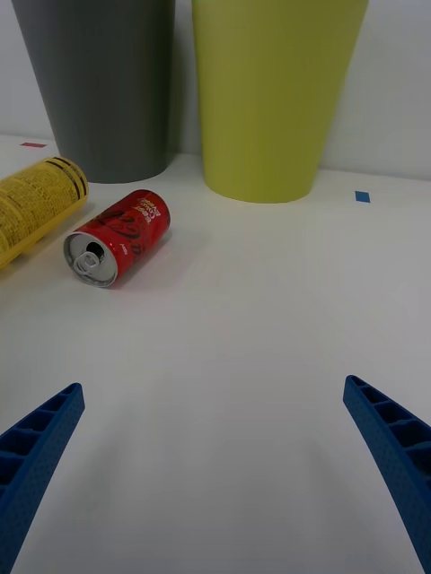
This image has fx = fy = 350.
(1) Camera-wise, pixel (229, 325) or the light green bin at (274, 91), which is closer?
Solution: It looks like pixel (229, 325) is nearer.
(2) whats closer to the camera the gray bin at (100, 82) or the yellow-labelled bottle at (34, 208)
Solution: the yellow-labelled bottle
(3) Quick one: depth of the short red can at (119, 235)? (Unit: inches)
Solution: Around 11.5 inches.
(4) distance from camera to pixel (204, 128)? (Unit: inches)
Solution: About 17.7 inches from the camera.
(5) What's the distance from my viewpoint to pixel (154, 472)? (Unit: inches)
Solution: 7.3 inches from the camera.
